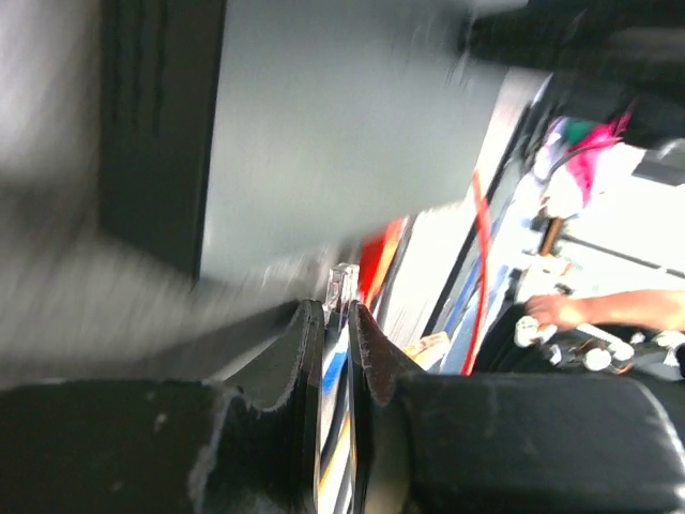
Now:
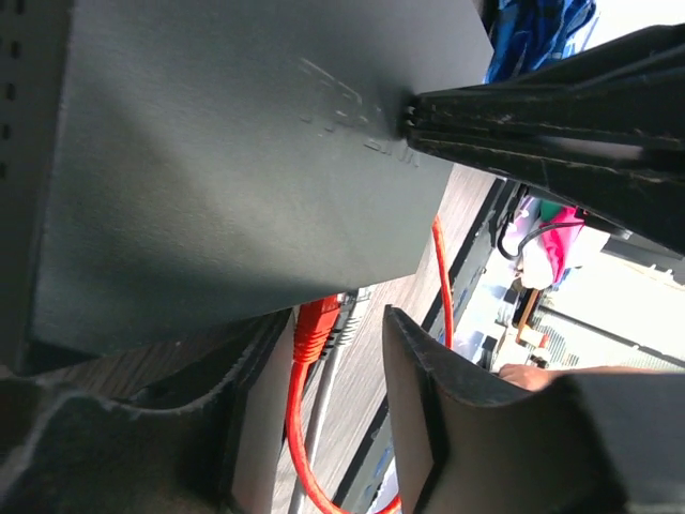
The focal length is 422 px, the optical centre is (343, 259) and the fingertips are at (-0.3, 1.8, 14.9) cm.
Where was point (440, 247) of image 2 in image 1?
[476, 179]
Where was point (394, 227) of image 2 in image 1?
[453, 155]
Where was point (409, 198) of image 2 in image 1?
[465, 126]
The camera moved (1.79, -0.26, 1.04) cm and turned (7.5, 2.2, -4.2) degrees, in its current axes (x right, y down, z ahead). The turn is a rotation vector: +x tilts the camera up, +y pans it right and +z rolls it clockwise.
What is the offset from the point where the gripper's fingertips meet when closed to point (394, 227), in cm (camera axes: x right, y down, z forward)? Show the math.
Match in image 1: (453, 155)
Lens distortion: small
Corrected for the turn = (453, 155) rotated by (-7.5, -2.2, 4.2) degrees = (439, 220)
Shift in x = 439 - 394 = 45 px
Pixels from centre = 439 - 343 = 96 px
Depth = (focal length * move right - pixels from centre * move ahead) / shift = (422 * 1.79 - 96 * 1.04) / 45 = (755.38 - 99.84) / 45 = 655.54 / 45 = 14.6 cm
Right of the camera = (x - centre x) * depth / focal length = (394 - 343) * 14.6 / 422 = 1.8 cm
Down from the camera = (y - centre y) * depth / focal length = (227 - 259) * 14.6 / 422 = -1.1 cm
From the fingertips = (right, down, depth) - fingertips = (1.8, -1.1, 14.6) - (-0.3, 1.8, 14.9) = (2.1, -2.9, -0.3) cm
Between the fingers? no
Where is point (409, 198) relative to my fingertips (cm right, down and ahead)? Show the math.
Match in image 1: (465, 126)
Lens distortion: small
Corrected for the turn = (465, 126) rotated by (-7.5, -2.2, 4.2) degrees = (451, 194)
Shift in x = 451 - 409 = 42 px
Pixels from centre = 451 - 343 = 108 px
Depth = (focal length * move right - pixels from centre * move ahead) / shift = (422 * 1.79 - 108 * 1.04) / 42 = (755.38 - 112.32) / 42 = 643.06 / 42 = 15.3 cm
Right of the camera = (x - centre x) * depth / focal length = (409 - 343) * 15.3 / 422 = 2.4 cm
Down from the camera = (y - centre y) * depth / focal length = (198 - 259) * 15.3 / 422 = -2.2 cm
From the fingertips = (right, down, depth) - fingertips = (2.4, -2.2, 15.3) - (-0.3, 1.8, 14.9) = (2.7, -4.0, 0.4) cm
Between the fingers? no
